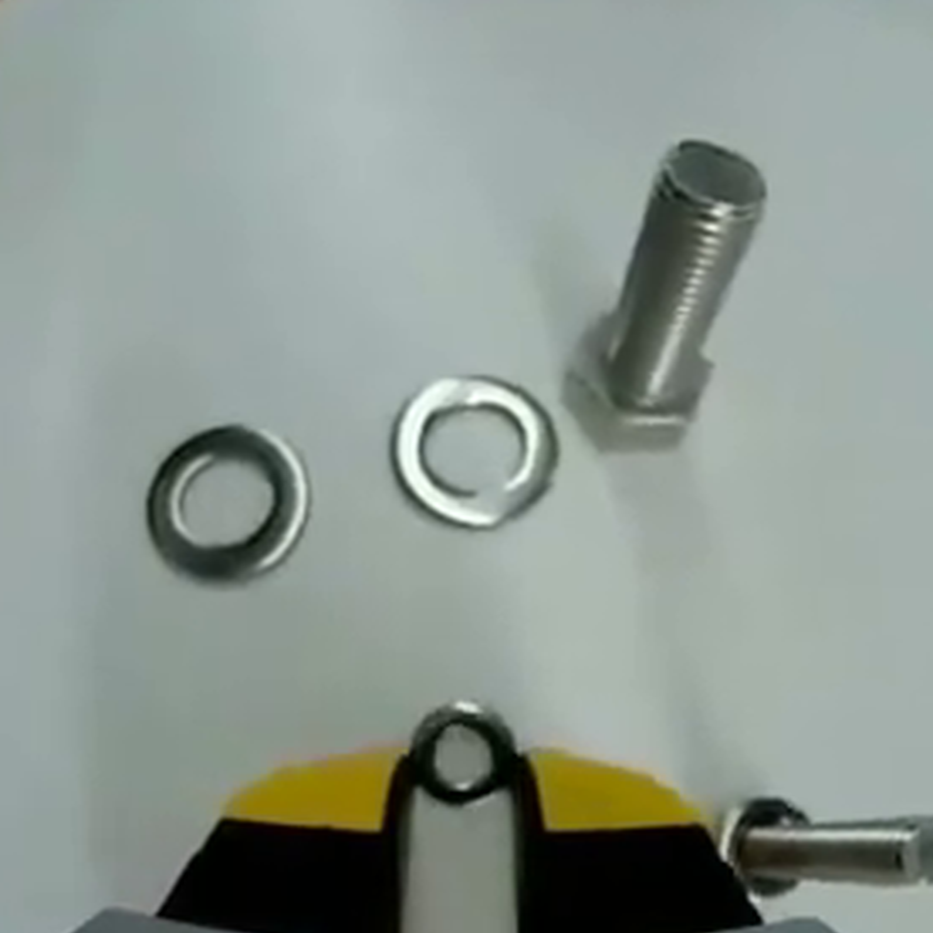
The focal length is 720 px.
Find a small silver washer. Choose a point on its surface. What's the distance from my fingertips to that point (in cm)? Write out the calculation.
Where the fingertips would meet: at (456, 768), depth ~ 12.5 cm
Small silver washer: at (471, 512), depth ~ 14.8 cm
Ahead = object depth - fingertip depth = 14.8 - 12.5 = 2.3 cm
Right of the fingertips ~ 0.3 cm
Down from the fingertips ~ -4.7 cm
Total distance = sqrt(ahead**2 + right**2 + down**2) = sqrt(2.3**2 + 0.3**2 + (-4.7)**2) = 5.2 cm
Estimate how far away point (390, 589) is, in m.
0.14
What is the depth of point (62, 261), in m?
0.19
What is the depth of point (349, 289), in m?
0.18
